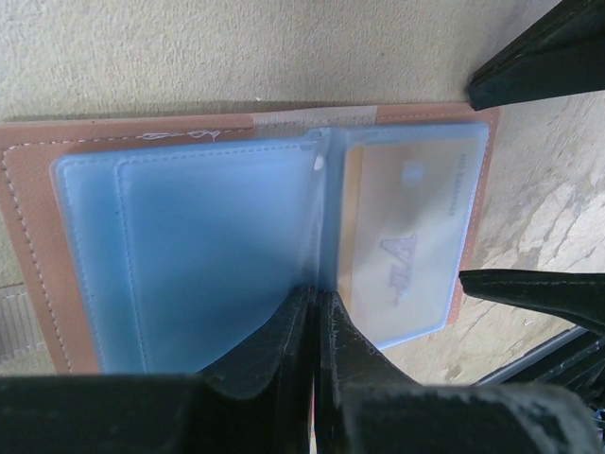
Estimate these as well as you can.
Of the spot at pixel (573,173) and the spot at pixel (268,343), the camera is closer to the spot at pixel (268,343).
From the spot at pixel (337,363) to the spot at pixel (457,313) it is 14.7 cm.
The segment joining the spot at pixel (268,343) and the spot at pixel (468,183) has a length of 10.7 cm.
